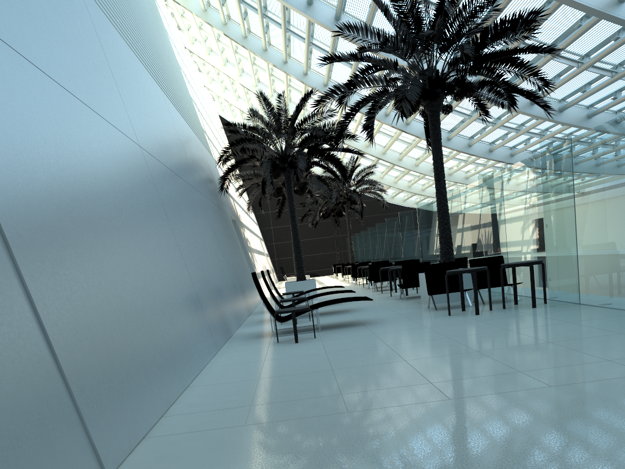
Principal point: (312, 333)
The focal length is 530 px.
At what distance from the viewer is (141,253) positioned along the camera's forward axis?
19.6 ft

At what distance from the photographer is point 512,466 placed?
2.86m

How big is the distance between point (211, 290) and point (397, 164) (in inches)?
863

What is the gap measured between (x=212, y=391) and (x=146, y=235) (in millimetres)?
2247

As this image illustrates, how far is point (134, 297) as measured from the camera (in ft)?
17.0

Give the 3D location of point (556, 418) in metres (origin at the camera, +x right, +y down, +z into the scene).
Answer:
(1.62, 0.56, 3.52)

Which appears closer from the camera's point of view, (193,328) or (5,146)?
(5,146)

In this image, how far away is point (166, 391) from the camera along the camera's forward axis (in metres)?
5.14

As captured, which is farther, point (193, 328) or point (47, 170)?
point (193, 328)

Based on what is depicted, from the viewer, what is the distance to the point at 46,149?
429 centimetres

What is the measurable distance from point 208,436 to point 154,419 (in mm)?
778

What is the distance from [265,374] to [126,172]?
10.0 ft

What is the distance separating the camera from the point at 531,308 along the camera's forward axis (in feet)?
29.3

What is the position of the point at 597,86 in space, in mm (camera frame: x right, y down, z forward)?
(7948, -6881, 14822)

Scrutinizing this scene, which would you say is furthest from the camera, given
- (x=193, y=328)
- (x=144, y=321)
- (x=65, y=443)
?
(x=193, y=328)

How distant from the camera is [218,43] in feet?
82.2

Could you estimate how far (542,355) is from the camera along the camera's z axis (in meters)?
5.37

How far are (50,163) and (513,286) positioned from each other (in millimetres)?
8714

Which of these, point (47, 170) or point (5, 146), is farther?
point (47, 170)

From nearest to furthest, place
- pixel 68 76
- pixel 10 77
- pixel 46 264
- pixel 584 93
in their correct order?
pixel 46 264 → pixel 10 77 → pixel 68 76 → pixel 584 93

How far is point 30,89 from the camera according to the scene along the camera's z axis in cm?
440

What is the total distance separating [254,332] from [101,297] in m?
6.00

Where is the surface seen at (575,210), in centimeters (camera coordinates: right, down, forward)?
(423, -197, 854)
